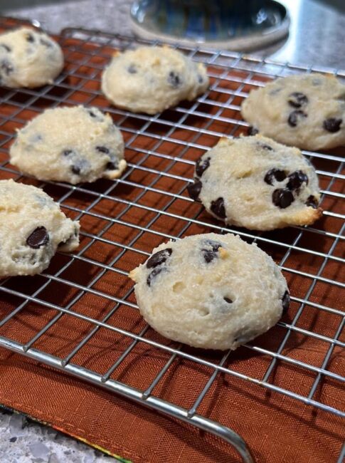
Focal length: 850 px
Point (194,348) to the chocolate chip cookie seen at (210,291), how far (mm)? About 23 millimeters
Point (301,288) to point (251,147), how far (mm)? About 74 millimeters
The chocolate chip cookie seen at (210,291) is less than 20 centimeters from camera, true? No
